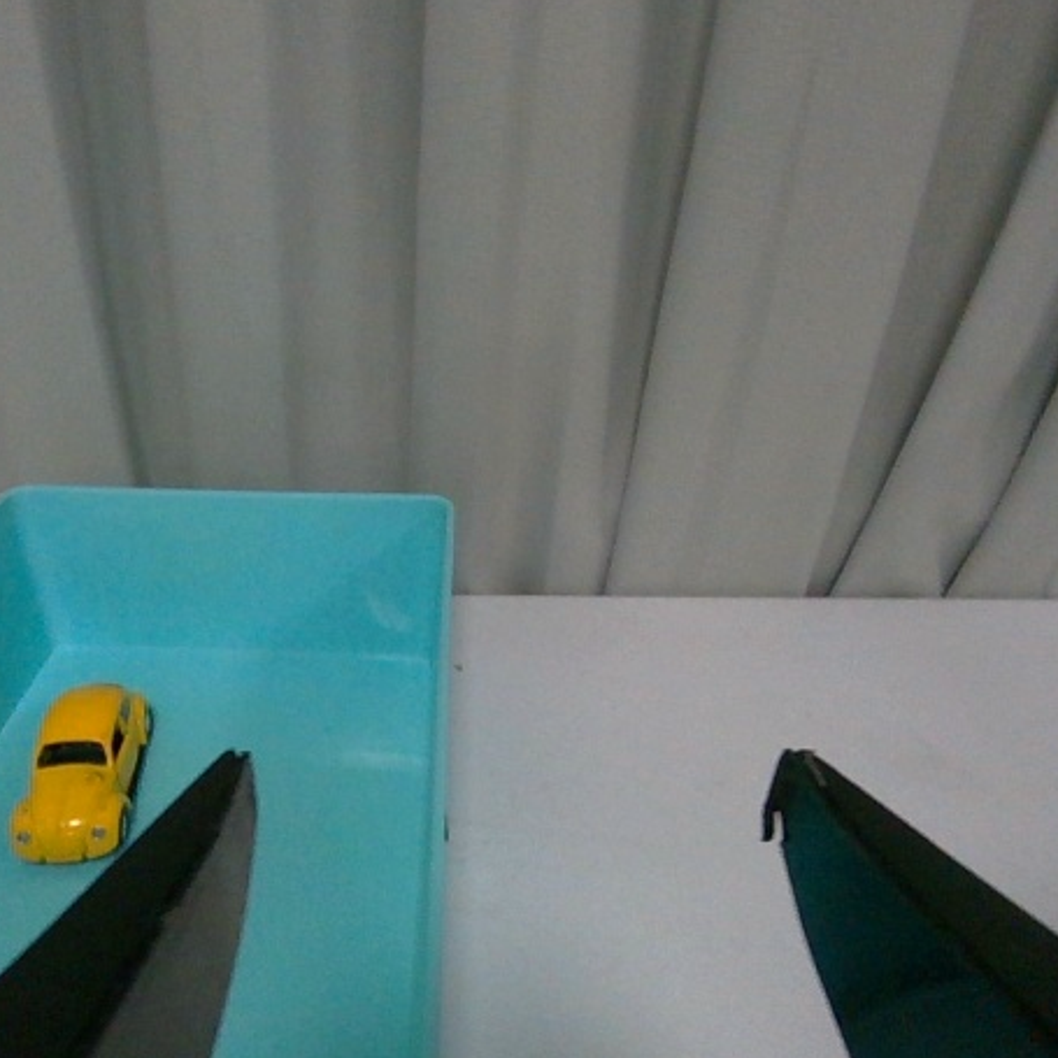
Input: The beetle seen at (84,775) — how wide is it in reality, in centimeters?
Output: Approximately 4.4 cm
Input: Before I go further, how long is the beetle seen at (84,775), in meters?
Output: Approximately 0.087 m
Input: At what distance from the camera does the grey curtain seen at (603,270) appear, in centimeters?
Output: Approximately 47.0 cm
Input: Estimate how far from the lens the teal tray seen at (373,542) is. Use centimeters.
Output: Approximately 49.4 cm
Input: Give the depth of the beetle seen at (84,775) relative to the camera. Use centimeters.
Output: Approximately 40.2 cm
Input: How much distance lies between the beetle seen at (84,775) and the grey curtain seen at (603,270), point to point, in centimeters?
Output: Approximately 34.6 cm
